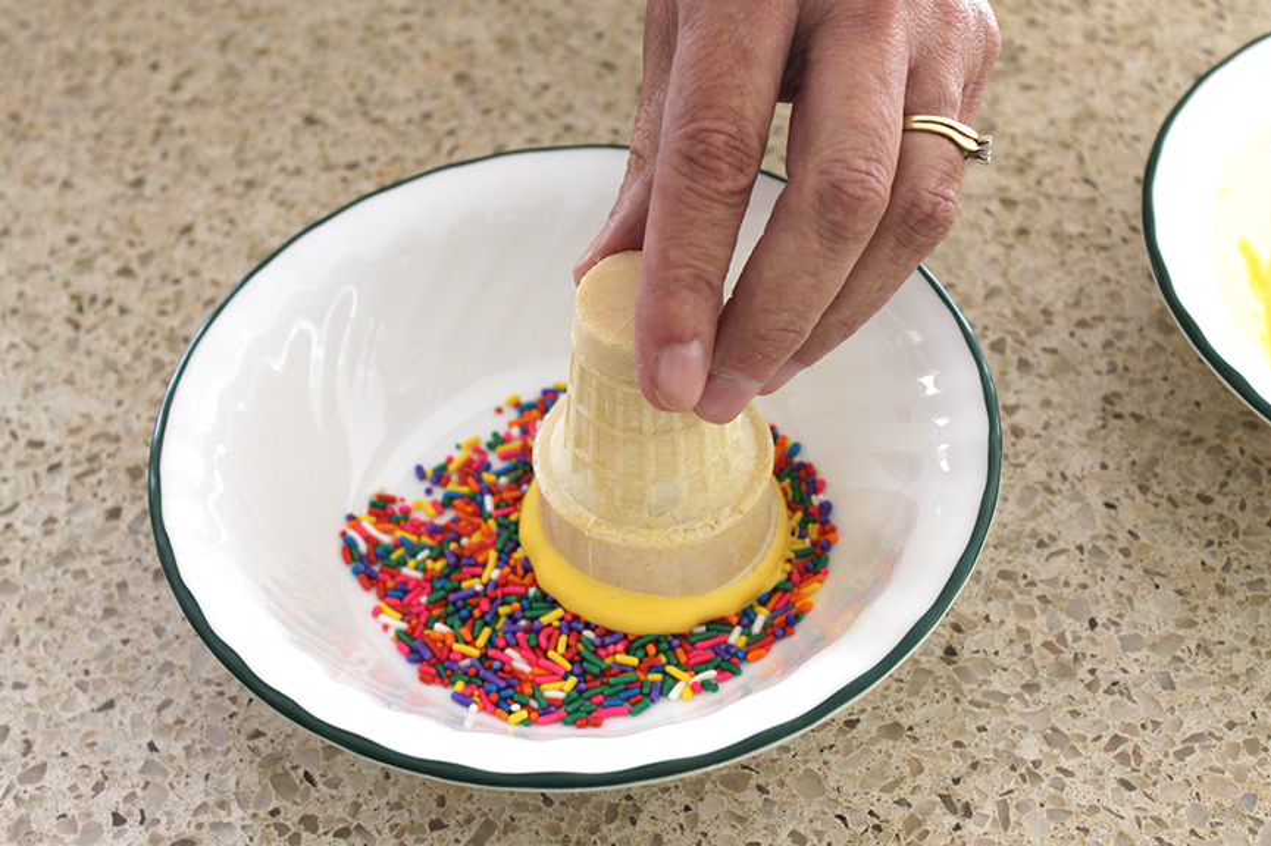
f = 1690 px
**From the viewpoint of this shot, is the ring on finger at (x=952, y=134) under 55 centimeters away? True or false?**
true

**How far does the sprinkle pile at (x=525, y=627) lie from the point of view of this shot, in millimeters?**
about 391 millimeters

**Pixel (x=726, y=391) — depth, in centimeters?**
about 32.8 centimeters

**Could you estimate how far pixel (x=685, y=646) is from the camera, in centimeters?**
about 38.1 centimeters

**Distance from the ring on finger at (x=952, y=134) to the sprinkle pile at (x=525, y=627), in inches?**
about 6.1 inches

